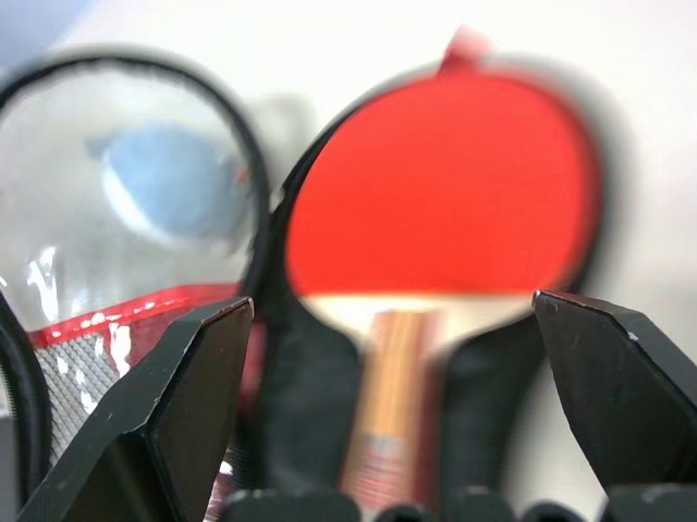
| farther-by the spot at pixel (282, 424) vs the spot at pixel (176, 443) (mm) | 138 |
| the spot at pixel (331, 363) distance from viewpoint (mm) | 204 |
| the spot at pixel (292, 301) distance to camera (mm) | 227 |
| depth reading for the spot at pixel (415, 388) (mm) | 182 |
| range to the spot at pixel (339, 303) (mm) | 217 |
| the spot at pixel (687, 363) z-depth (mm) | 65 |
